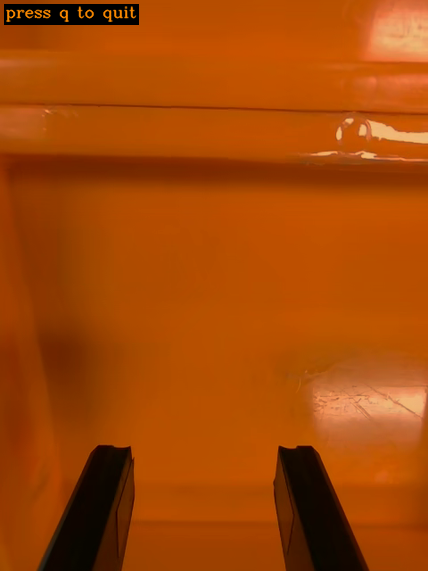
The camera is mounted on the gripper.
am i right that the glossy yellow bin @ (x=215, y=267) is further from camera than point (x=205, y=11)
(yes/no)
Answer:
Yes
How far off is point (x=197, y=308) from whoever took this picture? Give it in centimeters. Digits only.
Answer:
21.1
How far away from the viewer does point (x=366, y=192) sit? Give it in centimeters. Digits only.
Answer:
18.8
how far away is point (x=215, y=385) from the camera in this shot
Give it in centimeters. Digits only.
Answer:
23.1
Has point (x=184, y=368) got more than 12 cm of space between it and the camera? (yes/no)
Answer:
Yes
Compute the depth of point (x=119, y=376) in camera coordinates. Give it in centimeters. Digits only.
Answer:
22.7
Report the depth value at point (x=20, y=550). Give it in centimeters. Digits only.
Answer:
20.3
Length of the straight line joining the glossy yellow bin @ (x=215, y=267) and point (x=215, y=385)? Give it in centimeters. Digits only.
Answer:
8.1
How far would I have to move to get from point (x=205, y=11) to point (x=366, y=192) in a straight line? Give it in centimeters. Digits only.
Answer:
11.8
